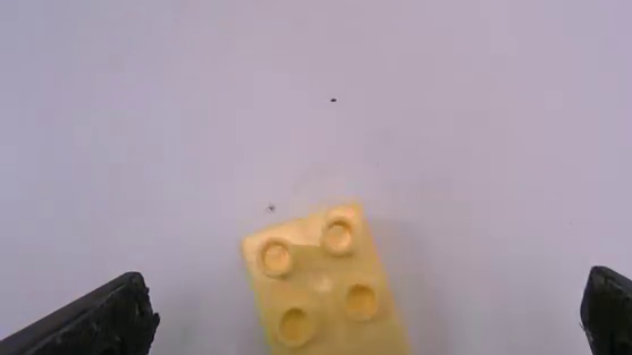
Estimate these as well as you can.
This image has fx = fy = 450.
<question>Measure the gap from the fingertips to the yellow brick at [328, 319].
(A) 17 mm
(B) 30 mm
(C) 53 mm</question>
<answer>A</answer>
